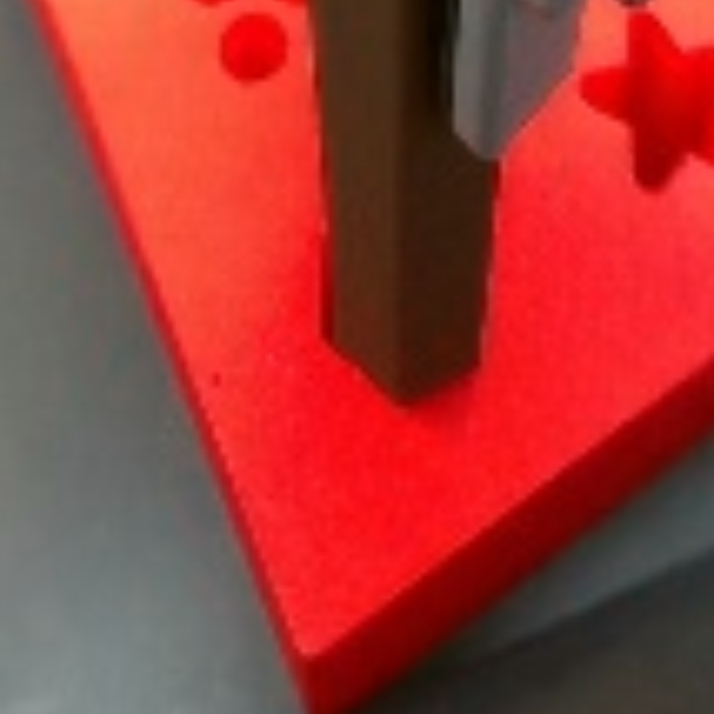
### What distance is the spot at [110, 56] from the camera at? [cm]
23.3 cm

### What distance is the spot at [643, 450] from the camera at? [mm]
227 mm

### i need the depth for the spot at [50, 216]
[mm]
278 mm

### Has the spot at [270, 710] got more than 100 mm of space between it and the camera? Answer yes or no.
yes

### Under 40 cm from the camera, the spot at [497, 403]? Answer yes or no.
yes

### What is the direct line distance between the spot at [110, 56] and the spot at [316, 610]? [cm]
10.7 cm

